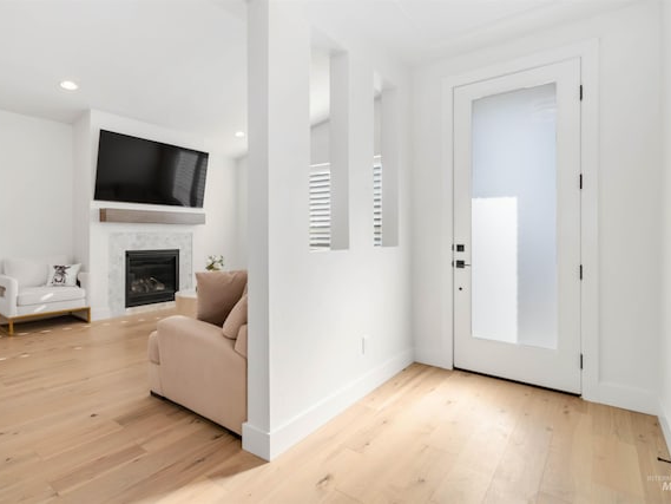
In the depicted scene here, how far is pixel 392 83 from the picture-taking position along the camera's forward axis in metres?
3.12

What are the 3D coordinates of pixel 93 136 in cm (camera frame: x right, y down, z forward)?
(-314, -150, 479)

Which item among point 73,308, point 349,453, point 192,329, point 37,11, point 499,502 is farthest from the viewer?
point 73,308

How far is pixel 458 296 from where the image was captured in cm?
317

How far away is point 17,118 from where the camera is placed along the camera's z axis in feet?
15.6

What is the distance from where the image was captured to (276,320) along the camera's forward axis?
6.45 feet

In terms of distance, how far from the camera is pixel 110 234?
16.7 ft

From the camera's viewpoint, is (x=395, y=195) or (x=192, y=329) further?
(x=395, y=195)

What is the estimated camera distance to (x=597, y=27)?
2555 millimetres

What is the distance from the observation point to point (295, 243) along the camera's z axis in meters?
2.10

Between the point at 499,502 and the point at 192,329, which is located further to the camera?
the point at 192,329

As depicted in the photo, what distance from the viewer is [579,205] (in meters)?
2.64

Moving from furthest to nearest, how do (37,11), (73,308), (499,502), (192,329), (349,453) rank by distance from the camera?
(73,308) > (37,11) > (192,329) > (349,453) > (499,502)

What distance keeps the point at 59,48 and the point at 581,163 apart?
15.0 feet

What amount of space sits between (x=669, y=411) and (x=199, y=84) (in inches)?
196

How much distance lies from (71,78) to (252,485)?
449cm

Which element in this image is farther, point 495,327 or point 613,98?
point 495,327

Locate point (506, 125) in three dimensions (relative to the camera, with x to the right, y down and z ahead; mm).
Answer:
(1326, -981, 2941)

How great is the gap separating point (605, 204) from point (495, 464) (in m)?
1.83

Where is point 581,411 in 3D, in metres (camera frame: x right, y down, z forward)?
(1.59, 1.03, 2.46)

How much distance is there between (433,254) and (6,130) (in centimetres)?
547

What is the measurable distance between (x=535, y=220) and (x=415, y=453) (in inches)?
74.1

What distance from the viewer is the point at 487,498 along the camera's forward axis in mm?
1634
